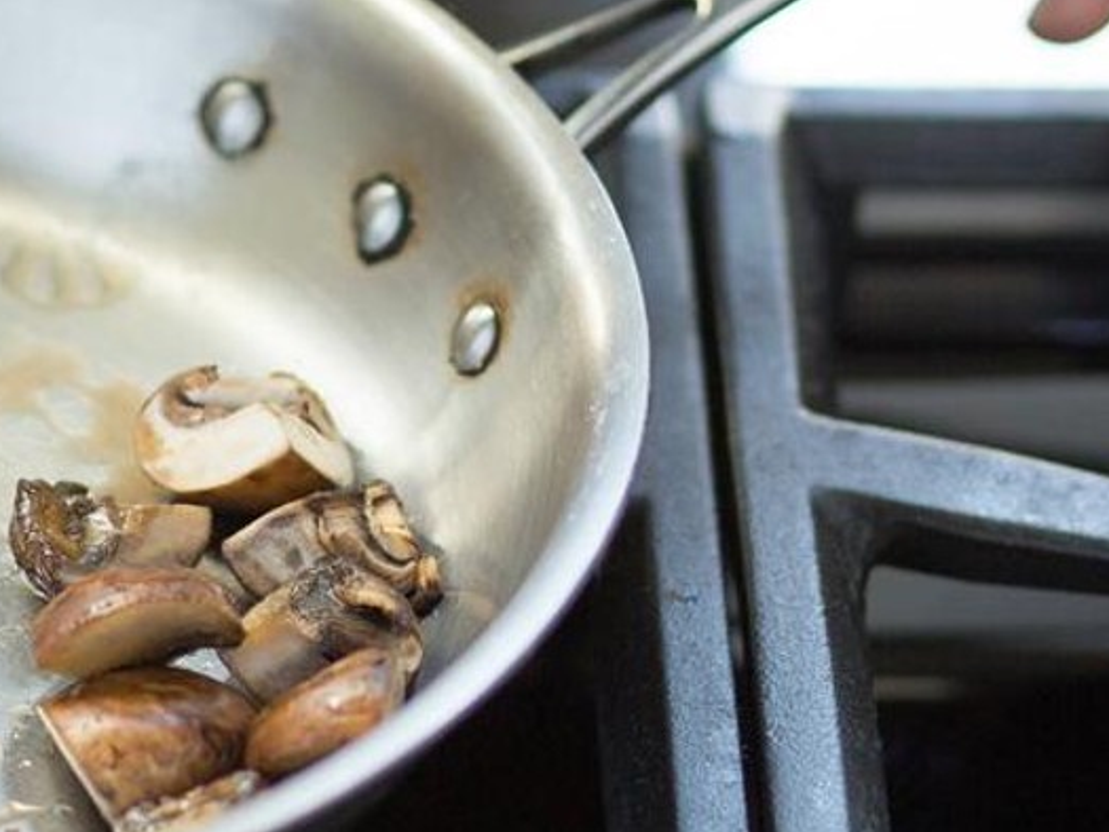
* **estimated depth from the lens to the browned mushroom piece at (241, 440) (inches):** 31.3
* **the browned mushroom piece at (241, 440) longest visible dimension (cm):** 3.4
